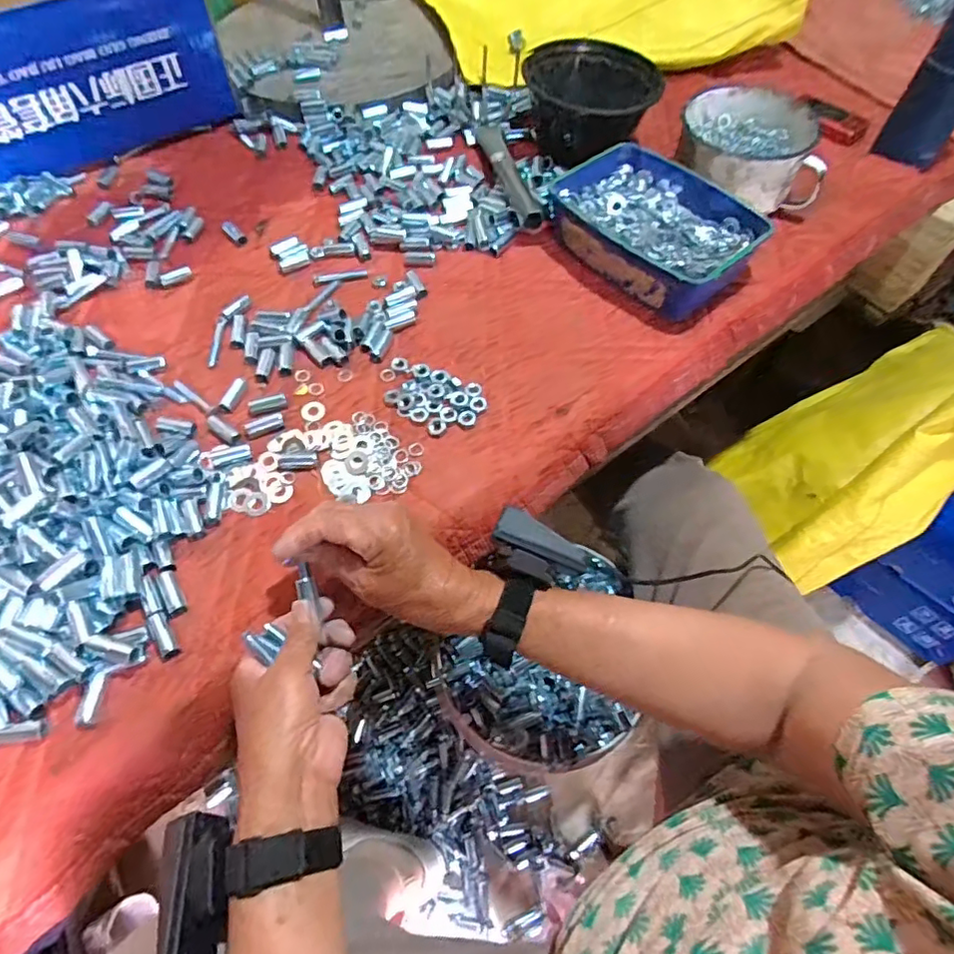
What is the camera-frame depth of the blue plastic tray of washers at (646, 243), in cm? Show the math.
Opposite edges: (568, 171), (733, 285)
True size across the line of sight ≈ 21.6 cm
Size in the image = sqrt((733 - 568)^2 + (285 - 171)^2) = 201 px
Focal length ≈ 590 px
Distance from the camera = focal length * true size / size in the image = 590 * 21.6 / 201 = 63.4 cm
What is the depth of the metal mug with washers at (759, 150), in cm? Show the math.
Opposite edges: (675, 158), (819, 158)
True size across the line of sight ≈ 16.9 cm
Size in the image = 819 - 675 = 144 px
Distance from the camera = focal length * true size / size in the image = 590 * 16.9 / 144 = 69.2 cm
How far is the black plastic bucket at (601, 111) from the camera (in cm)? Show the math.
Opposite edges: (522, 76), (663, 77)
True size across the line of sight ≈ 17.3 cm
Size in the image = sqrt((663 - 522)^2 + (77 - 76)^2) = 141 px
Distance from the camera = focal length * true size / size in the image = 590 * 17.3 / 141 = 72.4 cm
